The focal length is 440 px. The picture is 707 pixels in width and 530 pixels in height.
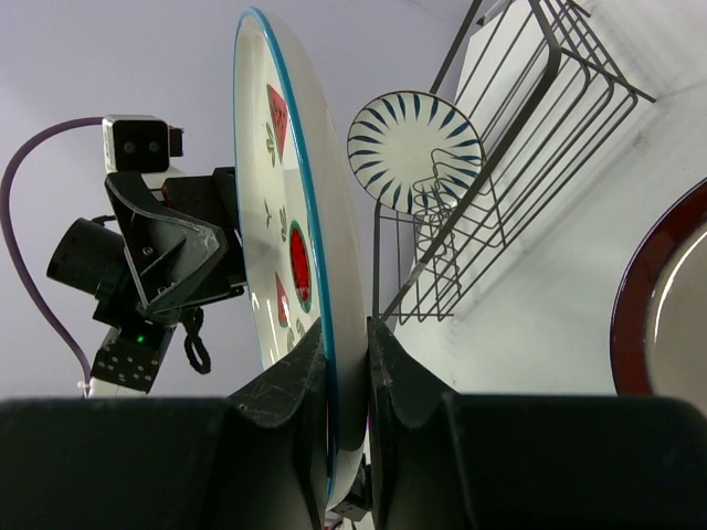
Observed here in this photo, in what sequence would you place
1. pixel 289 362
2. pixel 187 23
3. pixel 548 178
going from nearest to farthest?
pixel 289 362
pixel 548 178
pixel 187 23

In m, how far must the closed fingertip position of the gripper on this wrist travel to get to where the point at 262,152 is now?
0.137

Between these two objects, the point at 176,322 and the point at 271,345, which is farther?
the point at 176,322

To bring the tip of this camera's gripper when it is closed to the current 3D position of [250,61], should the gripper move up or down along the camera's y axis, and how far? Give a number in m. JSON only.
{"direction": "up", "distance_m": 0.121}

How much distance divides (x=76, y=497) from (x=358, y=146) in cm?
63.5

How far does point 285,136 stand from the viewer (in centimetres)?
20.5

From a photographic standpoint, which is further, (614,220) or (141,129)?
(614,220)

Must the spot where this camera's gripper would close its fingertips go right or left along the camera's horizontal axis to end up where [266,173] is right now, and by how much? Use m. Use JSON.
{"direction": "left", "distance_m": 0.047}

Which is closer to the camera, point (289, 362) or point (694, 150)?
point (289, 362)

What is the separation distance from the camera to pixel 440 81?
1.879 ft

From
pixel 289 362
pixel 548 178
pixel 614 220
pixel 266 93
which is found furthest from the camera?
pixel 548 178

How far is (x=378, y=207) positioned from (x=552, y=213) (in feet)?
1.051

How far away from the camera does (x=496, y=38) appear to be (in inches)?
27.30

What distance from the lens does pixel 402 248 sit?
2.851 feet

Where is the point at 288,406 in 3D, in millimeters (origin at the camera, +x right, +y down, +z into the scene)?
(-10, 24, 72)

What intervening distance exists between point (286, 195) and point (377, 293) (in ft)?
1.438

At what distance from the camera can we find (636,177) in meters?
0.356

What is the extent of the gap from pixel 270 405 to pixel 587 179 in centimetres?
43.2

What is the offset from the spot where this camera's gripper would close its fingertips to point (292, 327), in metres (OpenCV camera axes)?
(-0.032, 0.015, 0.093)

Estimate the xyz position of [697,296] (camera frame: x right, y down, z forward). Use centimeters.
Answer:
(20.0, 1.9, 24.7)

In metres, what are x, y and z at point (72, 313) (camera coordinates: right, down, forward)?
(-0.484, 0.087, 0.752)

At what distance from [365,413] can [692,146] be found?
343 mm

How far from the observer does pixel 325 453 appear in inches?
3.93

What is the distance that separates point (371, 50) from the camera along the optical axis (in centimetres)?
82.1

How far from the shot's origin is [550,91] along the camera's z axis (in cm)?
49.9

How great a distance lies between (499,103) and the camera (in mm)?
614

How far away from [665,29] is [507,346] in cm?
32.6
